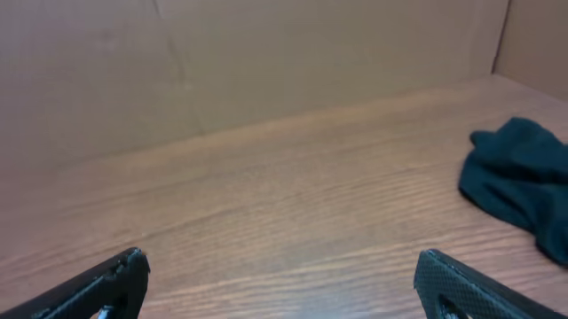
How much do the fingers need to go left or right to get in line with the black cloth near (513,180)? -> right: 29.5 centimetres
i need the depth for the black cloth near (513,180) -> 36.4 centimetres
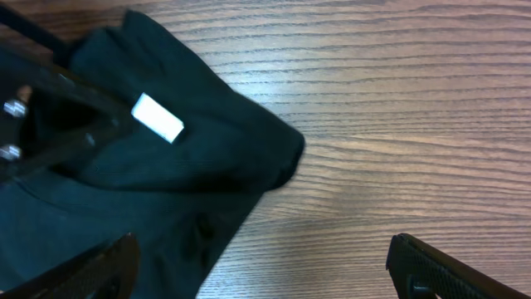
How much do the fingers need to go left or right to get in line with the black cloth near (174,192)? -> left: 7.5 centimetres
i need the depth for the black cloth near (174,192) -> 22.5 centimetres
